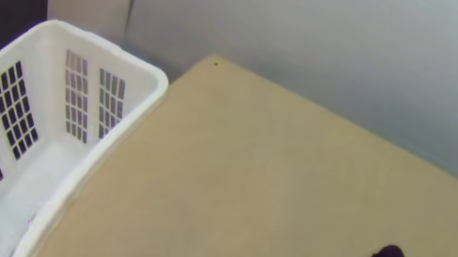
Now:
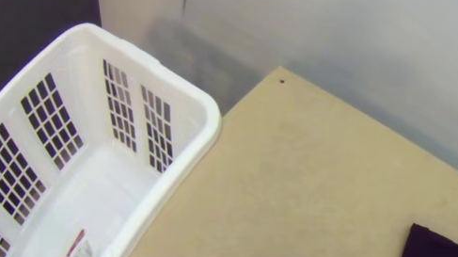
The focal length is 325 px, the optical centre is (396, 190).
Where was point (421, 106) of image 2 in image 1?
[331, 87]
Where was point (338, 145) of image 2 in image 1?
[262, 105]
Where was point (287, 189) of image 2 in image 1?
[221, 133]
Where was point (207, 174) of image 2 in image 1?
[157, 122]
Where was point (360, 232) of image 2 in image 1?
[282, 163]
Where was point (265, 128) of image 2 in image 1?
[203, 93]
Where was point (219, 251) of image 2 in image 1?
[166, 174]
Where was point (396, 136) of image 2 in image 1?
[309, 102]
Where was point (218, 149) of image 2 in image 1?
[166, 106]
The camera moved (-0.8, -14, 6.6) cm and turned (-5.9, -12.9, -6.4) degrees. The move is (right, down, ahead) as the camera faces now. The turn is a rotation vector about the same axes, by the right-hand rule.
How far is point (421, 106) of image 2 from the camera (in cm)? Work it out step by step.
Match in image 1: (331, 87)
Lens distortion: too large to triangulate
Depth by eye ≈ 57.2 cm
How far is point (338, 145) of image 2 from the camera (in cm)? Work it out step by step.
Match in image 1: (262, 105)
Lens distortion: too large to triangulate
Depth by eye ≈ 41.7 cm
